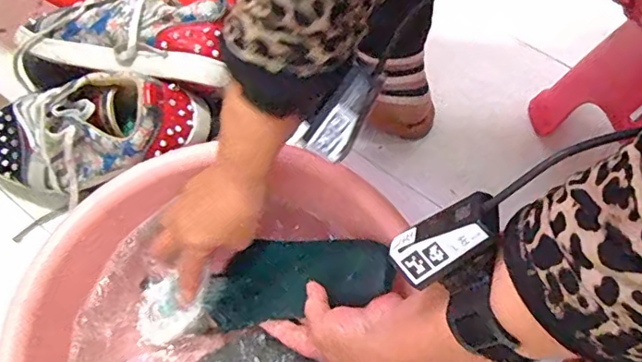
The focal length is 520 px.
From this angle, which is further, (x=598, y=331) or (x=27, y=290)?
(x=27, y=290)

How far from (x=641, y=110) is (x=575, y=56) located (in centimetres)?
32.1

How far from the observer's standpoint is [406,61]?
56.9 centimetres

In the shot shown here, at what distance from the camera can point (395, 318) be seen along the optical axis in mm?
379

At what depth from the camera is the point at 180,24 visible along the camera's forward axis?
493 millimetres

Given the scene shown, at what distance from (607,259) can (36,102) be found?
1.648 ft

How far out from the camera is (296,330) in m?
0.461

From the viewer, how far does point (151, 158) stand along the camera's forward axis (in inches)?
19.89

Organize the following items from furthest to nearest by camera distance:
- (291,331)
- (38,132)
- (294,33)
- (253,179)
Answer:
(38,132) > (291,331) > (253,179) > (294,33)

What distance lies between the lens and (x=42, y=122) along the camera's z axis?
1.683 feet

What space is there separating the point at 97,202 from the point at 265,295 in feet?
0.552

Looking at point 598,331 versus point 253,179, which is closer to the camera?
point 598,331

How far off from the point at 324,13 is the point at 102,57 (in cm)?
30.7

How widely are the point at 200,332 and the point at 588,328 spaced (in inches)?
13.53

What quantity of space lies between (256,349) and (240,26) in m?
0.284

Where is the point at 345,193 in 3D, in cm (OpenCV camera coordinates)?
(2.3, 1.1, 47.3)

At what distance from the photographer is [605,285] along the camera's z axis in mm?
232

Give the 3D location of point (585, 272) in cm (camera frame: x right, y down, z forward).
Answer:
(12.5, 4.4, 24.1)

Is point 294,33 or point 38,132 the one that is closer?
point 294,33

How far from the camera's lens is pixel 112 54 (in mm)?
524

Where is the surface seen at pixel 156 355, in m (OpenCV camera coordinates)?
(-0.145, 0.155, 0.464)

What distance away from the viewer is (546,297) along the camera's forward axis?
0.841 ft

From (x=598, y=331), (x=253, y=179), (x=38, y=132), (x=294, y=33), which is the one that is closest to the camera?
(x=598, y=331)
